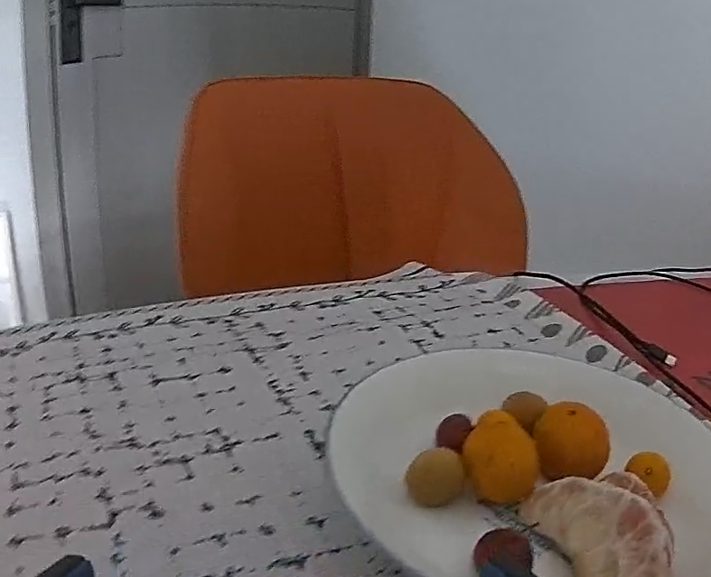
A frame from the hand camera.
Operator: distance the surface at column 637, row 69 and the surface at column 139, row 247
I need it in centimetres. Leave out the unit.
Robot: 123.3
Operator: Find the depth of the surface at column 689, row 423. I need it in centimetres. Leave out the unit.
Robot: 32.3
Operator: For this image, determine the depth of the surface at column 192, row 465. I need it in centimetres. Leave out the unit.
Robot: 31.0
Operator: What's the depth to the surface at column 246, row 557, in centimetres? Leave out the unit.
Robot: 25.9
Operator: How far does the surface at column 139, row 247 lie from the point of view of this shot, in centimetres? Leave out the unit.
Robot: 166.0
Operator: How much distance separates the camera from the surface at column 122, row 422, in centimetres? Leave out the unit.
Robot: 34.2
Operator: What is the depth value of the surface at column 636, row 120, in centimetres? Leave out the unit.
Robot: 101.7
